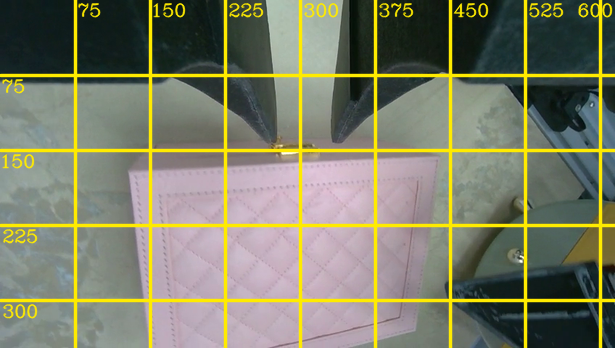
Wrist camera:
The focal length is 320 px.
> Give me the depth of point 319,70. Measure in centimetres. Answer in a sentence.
Point 319,70 appears at a camera distance of 32.1 cm.
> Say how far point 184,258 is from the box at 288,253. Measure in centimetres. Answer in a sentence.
The direct distance between point 184,258 and the box at 288,253 works out to 7.4 cm.
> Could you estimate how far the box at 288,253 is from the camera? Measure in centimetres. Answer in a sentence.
The camera sees the box at 288,253 at a depth of 23.8 cm.
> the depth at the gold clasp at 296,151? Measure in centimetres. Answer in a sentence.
From the viewpoint of this photo, the gold clasp at 296,151 is 24.7 cm away.
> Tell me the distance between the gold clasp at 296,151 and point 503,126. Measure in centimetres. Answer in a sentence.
Taking depth into account, the gold clasp at 296,151 and point 503,126 are 32.3 cm apart.
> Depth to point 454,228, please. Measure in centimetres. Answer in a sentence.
In this image, the depth of point 454,228 is roughly 42.5 cm.
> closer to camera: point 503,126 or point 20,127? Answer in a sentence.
Checking point 503,126 against point 20,127, the one with less depth is point 20,127.
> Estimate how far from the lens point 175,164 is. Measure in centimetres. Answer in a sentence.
Point 175,164 appears at a camera distance of 21.2 cm.
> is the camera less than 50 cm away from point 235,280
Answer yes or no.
Yes.
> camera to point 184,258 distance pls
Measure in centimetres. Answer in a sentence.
Point 184,258 is at a depth of 21.5 cm.
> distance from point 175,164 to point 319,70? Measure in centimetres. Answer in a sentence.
The straight-line distance between point 175,164 and point 319,70 is 17.8 cm.
